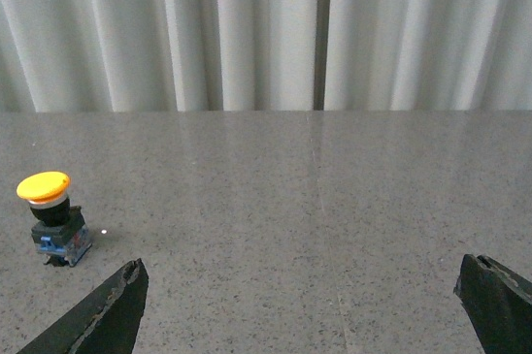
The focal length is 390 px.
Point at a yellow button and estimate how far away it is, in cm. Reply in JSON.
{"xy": [44, 187], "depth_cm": 30.0}
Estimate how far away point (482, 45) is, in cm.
62.1
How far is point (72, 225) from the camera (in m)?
0.325
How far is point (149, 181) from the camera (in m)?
0.459
